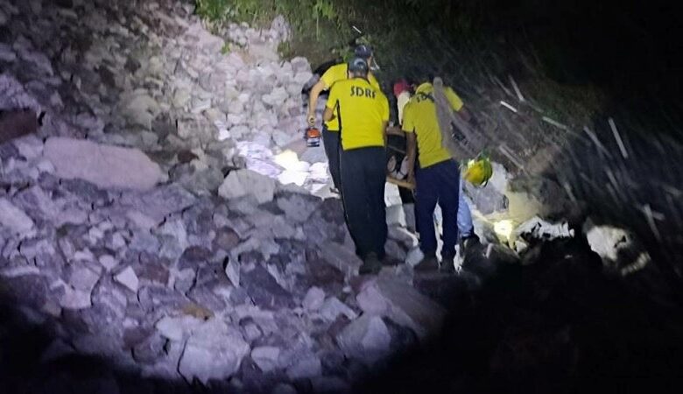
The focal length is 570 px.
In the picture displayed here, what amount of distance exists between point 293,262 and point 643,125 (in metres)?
5.58

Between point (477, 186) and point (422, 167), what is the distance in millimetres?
2153

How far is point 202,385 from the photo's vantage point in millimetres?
4000

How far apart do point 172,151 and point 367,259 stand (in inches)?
99.0

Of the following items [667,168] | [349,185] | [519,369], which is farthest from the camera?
[667,168]

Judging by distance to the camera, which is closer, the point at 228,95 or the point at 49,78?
the point at 49,78

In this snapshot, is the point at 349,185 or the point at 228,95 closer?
the point at 349,185

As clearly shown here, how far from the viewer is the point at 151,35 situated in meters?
8.20

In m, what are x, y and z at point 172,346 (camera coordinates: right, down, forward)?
(-1.25, 1.10, 4.19)

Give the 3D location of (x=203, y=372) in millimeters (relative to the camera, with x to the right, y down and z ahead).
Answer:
(-998, 1271, 4105)

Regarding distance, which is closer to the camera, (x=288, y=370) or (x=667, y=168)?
(x=288, y=370)

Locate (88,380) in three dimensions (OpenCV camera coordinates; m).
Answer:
(-1.60, 1.16, 3.60)

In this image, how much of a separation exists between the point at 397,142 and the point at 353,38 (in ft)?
9.67

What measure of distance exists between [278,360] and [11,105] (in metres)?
3.66

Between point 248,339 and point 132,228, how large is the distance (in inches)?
59.7

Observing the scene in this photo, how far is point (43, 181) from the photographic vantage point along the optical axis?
16.7ft

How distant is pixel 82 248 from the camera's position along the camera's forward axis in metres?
4.68

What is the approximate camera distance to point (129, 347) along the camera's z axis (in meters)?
4.15

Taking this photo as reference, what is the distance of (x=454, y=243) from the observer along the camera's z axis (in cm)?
551

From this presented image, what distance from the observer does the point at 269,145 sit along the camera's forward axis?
726 centimetres

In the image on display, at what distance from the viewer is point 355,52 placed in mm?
5617

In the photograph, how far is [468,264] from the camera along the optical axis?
19.3 feet

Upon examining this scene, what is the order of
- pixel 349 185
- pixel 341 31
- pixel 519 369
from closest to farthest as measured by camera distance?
pixel 519 369, pixel 349 185, pixel 341 31
